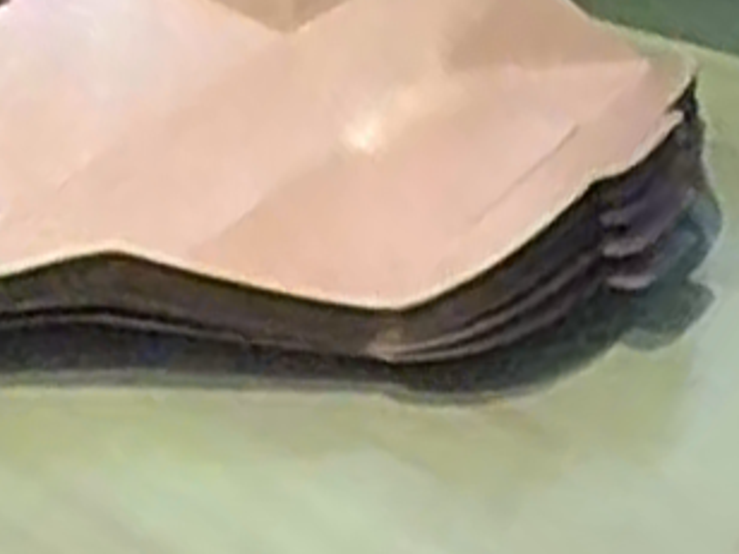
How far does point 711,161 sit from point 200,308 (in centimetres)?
18.2

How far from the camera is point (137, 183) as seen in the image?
0.698m

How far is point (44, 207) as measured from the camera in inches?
26.54

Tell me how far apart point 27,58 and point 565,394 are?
31.2cm

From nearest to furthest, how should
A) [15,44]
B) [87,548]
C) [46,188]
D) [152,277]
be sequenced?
[87,548] → [152,277] → [46,188] → [15,44]

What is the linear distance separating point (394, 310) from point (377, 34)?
23.3 centimetres

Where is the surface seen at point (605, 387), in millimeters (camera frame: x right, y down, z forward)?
(75, 35, 562)

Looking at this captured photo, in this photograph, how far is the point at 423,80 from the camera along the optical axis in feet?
2.410

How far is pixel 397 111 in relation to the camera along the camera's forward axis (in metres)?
0.726

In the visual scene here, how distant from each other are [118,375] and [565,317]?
0.148 m

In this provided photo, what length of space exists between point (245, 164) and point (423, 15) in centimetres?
10.6

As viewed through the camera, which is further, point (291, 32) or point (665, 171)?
point (291, 32)

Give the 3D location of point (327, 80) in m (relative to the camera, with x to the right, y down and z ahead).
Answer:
(-0.018, -0.083, 0.745)

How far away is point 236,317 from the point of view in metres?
0.579

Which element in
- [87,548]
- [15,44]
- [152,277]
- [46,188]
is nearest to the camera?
[87,548]

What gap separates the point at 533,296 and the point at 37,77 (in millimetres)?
279

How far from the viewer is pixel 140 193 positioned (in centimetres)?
69.3

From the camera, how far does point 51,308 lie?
57.9 centimetres

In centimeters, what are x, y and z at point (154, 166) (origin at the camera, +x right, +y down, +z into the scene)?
(-8.7, -4.5, 70.9)

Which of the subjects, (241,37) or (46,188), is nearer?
(46,188)

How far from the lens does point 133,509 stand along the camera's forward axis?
525mm

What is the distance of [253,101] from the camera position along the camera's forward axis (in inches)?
29.25

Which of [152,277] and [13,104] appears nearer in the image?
[152,277]
